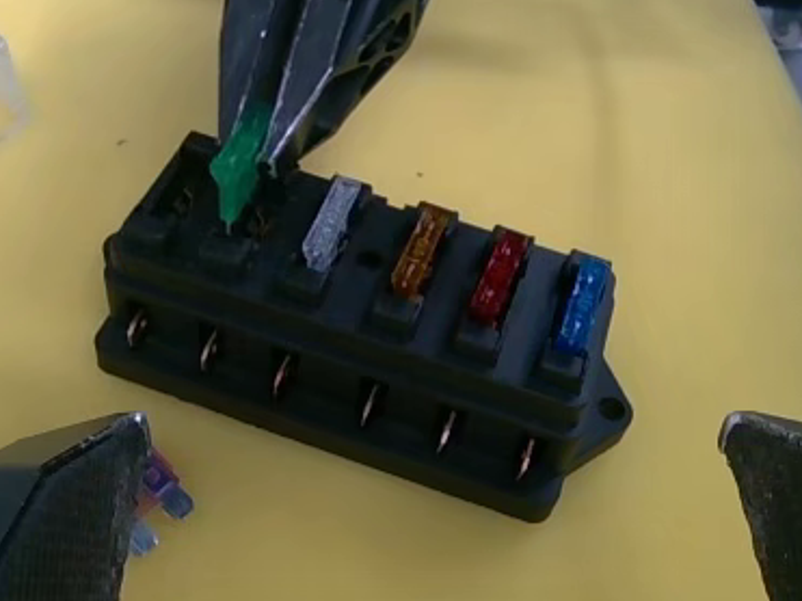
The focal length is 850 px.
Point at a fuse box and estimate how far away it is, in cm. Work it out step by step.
Location: (424, 344)
Endpoints: (110, 238), (631, 411)
Apparent size = √((631 − 110)² + (411 − 238)²) = 549 px
True size ≈ 11.1 cm
Depth = focal length × true size ÷ apparent size = 850 × 11.1 ÷ 549 = 17.2 cm
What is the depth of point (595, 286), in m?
0.163
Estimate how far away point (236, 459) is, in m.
0.170
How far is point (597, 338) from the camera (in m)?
0.159
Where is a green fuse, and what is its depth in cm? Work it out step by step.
Location: (236, 161)
Endpoints: (225, 225), (244, 112)
Apparent size = √((244 − 225)² + (225 − 112)²) = 115 px
True size ≈ 2.1 cm
Depth = focal length × true size ÷ apparent size = 850 × 2.1 ÷ 115 = 15.5 cm
